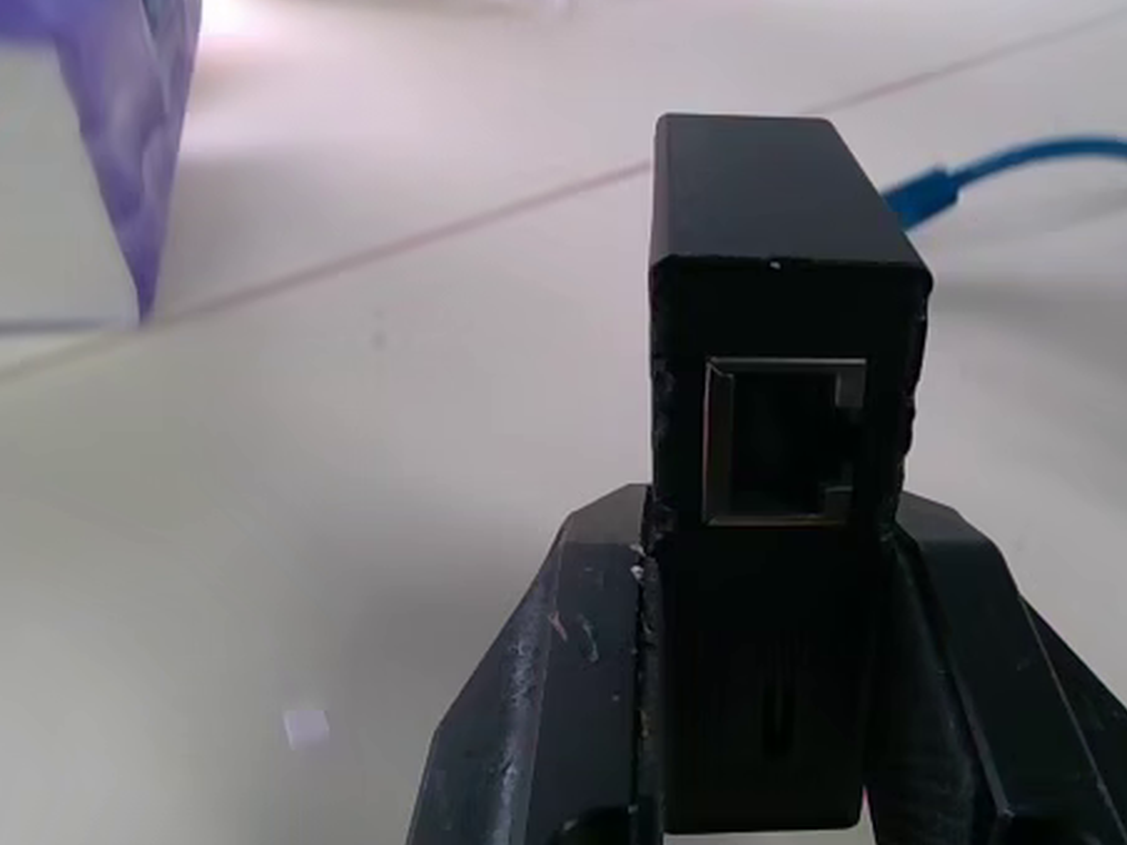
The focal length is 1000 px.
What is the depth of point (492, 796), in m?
0.061
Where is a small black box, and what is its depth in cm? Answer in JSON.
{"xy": [779, 367], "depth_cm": 7.4}
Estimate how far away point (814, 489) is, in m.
0.078
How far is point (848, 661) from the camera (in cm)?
8.0
